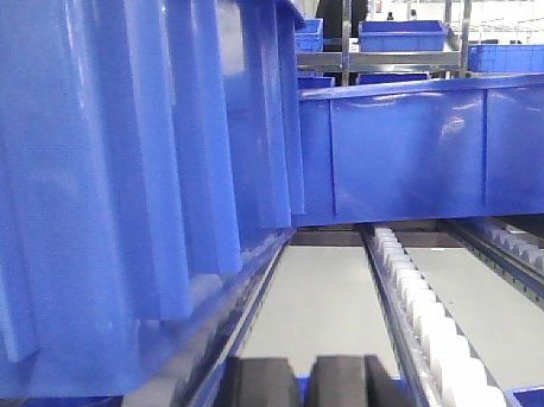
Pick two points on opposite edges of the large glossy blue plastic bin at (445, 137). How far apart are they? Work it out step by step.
Actual span ~ 17.3 cm
Opposite edges: (442, 79), (450, 217)
Span in pixels = sqrt((450 - 442)**2 + (217 - 79)**2) = 138 px
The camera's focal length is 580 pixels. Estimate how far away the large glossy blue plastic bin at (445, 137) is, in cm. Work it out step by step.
Distance from the camera = focal length * actual span / span in pixels = 580 * 17.3 / 138 = 72.7 cm
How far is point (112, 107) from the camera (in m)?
0.200
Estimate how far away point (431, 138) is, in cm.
73.8
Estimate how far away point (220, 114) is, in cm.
28.0
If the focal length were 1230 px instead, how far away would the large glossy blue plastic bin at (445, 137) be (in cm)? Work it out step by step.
Distance from the camera = focal length * actual span / span in pixels = 1230 * 17.3 / 138 = 154.2 cm
